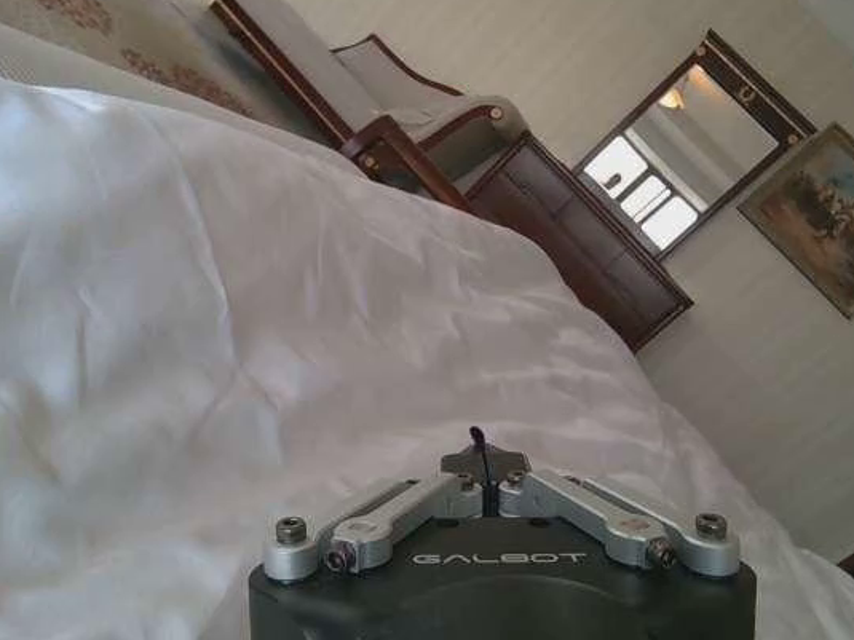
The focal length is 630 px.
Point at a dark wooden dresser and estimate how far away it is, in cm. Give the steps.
Pixel: (530, 195)
Opposite edges: (495, 165), (662, 327)
Span in the image = √((662 - 495)² + (327 - 165)²) = 233 px
True span ≈ 110.3 cm
Depth = focal length · true span / span in the image = 630 · 110.3 / 233 = 298.2 cm
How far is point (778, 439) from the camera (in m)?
3.240
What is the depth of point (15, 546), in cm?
15.8
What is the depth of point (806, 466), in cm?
321.4
